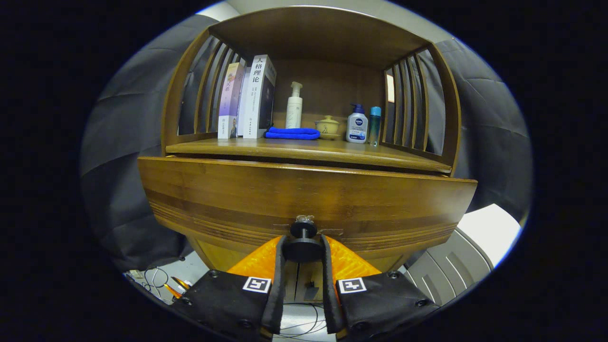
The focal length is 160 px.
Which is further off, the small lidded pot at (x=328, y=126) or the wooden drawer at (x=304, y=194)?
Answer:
small lidded pot
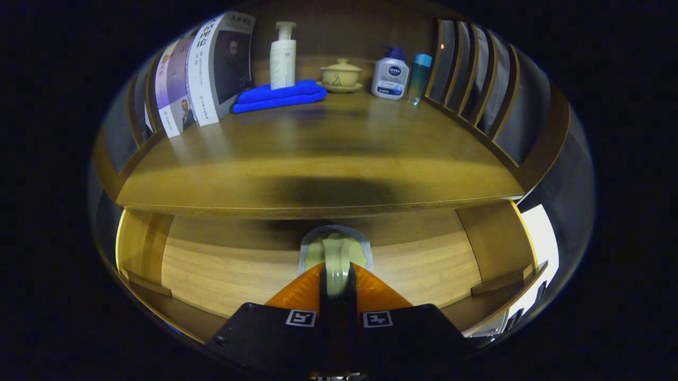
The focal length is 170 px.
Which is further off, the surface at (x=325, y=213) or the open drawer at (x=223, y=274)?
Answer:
open drawer at (x=223, y=274)
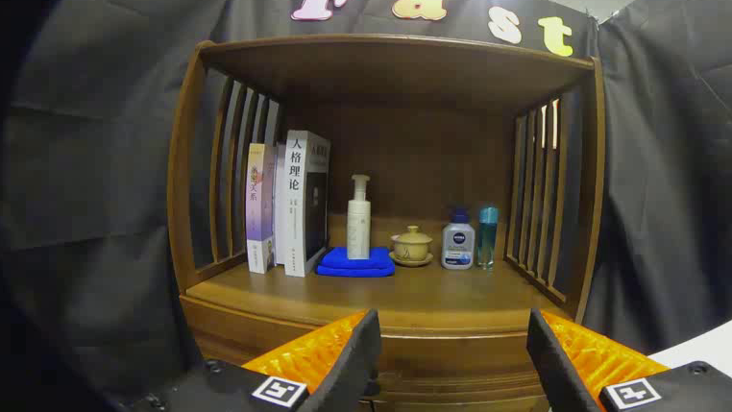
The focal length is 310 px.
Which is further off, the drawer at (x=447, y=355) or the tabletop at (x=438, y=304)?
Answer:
tabletop
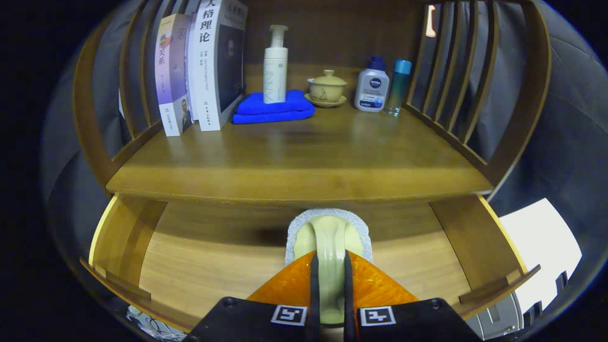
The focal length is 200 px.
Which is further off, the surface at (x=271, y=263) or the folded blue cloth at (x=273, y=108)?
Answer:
folded blue cloth at (x=273, y=108)
